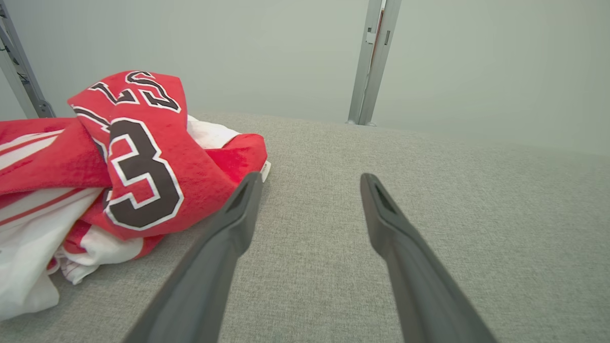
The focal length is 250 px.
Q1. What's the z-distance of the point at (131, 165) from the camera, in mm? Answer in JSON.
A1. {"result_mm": 155}

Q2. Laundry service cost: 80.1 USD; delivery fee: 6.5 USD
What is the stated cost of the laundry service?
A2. 80.1 USD

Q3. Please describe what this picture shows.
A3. A crumpled red and white fabric item bearing a large number 3 lies on a grey textured surface before a pale backdrop, with two dark gripper fingers in the foreground.

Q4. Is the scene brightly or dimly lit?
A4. It is brightly lit.

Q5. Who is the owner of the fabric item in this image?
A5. The photograph does not show who owns the fabric item.

